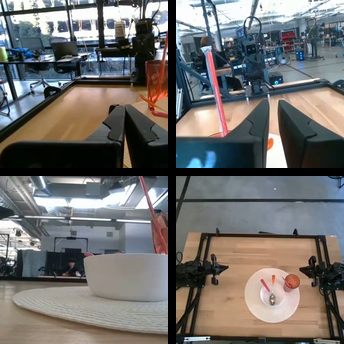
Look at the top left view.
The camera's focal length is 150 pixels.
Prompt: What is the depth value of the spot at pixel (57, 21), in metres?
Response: 3.432 metres.

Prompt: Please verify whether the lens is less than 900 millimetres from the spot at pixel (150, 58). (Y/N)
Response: Y.

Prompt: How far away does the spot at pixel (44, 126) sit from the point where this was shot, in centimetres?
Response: 48.5 centimetres.

